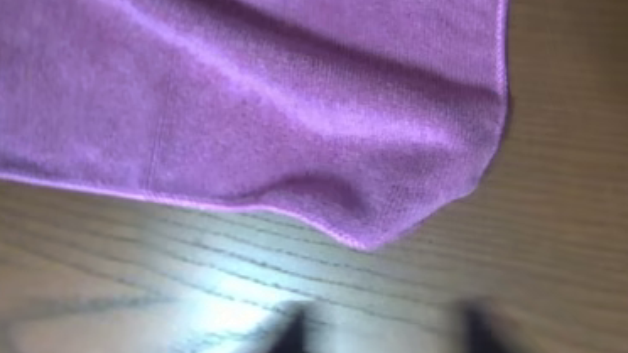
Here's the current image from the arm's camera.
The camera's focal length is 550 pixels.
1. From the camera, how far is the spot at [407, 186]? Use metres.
about 0.247 m
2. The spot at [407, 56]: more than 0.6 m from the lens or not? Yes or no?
no
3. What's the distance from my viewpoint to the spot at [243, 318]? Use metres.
about 0.283 m
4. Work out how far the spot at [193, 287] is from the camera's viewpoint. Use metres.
about 0.288 m
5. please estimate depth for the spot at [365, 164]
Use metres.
about 0.250 m
